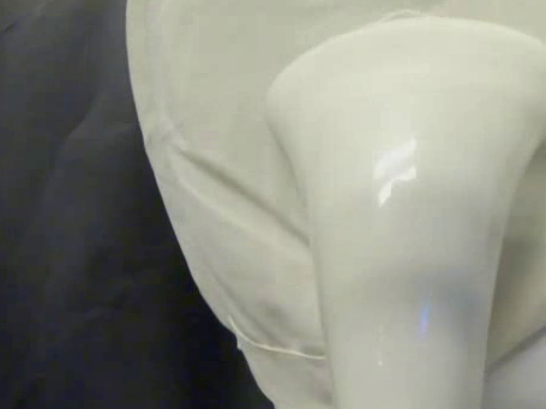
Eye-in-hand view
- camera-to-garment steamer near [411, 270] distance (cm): 8.4
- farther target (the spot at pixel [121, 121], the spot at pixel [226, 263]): spot at pixel [121, 121]
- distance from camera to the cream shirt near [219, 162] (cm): 19.0
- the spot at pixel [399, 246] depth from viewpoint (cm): 8.7
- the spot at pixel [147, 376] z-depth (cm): 33.3
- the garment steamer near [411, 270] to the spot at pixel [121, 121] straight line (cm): 33.5
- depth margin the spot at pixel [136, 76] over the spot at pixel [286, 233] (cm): 3.1
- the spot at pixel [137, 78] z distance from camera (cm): 21.3
